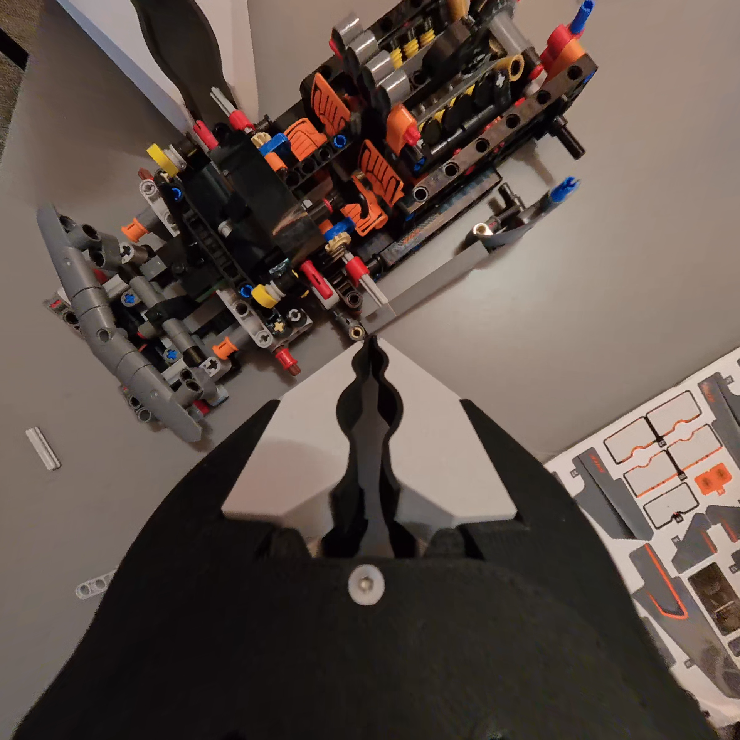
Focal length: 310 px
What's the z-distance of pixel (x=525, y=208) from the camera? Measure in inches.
5.5 in

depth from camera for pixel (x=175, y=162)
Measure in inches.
4.7 in

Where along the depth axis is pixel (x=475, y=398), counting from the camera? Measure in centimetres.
15.5 cm

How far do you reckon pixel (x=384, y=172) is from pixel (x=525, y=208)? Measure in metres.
0.067 m

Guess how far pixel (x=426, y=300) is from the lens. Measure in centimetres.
15.6 cm

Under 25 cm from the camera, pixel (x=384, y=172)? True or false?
true

